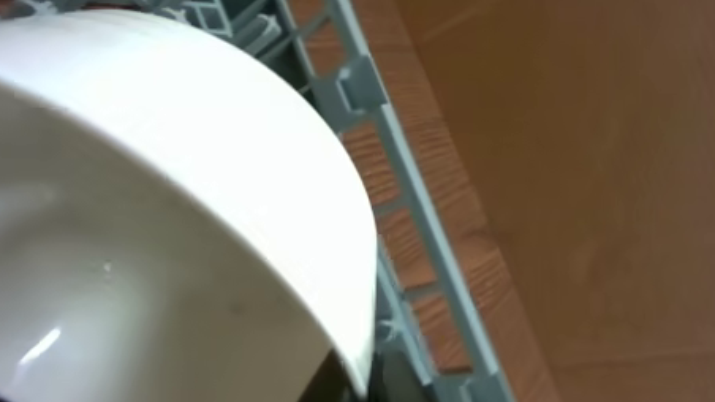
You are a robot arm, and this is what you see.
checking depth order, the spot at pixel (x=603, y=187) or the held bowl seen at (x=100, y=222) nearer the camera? The held bowl seen at (x=100, y=222)
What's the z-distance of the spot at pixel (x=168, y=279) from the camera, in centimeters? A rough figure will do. 15 cm
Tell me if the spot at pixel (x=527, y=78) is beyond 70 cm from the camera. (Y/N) N
